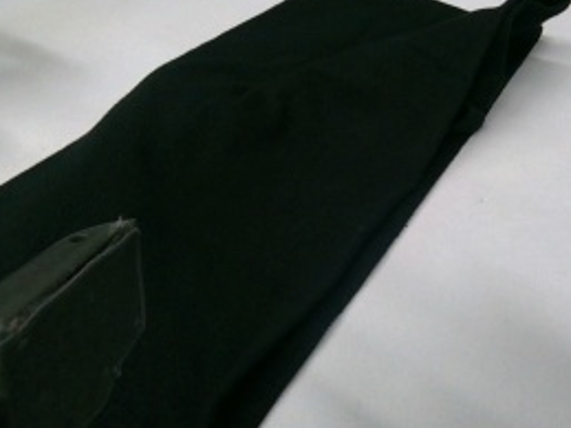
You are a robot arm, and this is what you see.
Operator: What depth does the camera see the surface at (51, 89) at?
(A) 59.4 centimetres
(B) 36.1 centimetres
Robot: (B) 36.1 centimetres
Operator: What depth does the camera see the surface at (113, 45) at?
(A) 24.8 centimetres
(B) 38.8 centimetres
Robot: (B) 38.8 centimetres
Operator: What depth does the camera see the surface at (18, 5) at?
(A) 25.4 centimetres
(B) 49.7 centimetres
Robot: (B) 49.7 centimetres
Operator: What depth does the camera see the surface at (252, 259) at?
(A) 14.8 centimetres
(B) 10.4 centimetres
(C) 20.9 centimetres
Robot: (C) 20.9 centimetres
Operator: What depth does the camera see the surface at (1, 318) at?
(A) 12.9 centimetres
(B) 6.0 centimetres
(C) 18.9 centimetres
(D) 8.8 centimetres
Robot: (B) 6.0 centimetres
